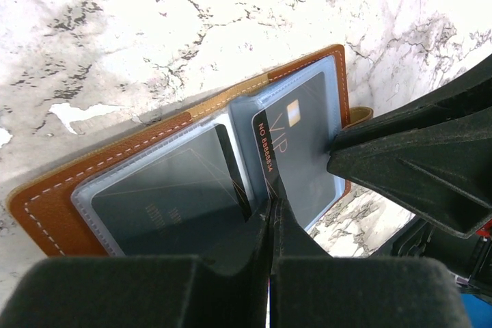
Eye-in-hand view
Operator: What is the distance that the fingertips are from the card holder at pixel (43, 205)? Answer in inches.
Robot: 3.6 inches
